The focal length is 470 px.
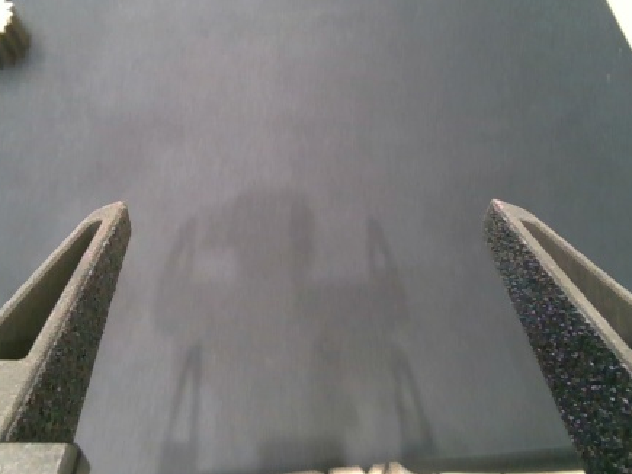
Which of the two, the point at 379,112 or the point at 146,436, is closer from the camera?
the point at 146,436

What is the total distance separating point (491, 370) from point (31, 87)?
12.29 inches

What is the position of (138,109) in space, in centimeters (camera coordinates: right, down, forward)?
(-11.0, -7.9, 28.0)

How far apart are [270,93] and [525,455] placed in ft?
0.782

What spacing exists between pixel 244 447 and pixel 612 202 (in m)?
0.244

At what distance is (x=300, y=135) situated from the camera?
0.285m

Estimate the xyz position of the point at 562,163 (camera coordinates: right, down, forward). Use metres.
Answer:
(0.145, -0.044, 0.296)

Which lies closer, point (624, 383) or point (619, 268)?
point (624, 383)

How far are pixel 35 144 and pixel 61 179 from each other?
3.1 cm

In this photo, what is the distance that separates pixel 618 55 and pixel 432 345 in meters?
0.240

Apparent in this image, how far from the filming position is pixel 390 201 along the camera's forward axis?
275 mm

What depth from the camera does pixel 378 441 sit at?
226 millimetres

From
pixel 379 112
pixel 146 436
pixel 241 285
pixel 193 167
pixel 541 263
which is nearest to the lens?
pixel 541 263

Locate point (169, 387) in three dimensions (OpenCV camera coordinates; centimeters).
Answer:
(-7.2, 7.3, 22.3)

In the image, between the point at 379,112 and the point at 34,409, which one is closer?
the point at 34,409

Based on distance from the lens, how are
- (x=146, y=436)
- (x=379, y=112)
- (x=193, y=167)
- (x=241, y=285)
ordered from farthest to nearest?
1. (x=379, y=112)
2. (x=193, y=167)
3. (x=241, y=285)
4. (x=146, y=436)

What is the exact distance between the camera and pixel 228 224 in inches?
10.17

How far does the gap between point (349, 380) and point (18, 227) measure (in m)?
0.196

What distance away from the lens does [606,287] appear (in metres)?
0.099

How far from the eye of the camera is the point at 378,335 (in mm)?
245

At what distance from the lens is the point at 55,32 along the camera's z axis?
0.296 meters

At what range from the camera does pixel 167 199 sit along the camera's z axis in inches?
10.23

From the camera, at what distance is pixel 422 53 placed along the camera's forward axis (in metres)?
0.319
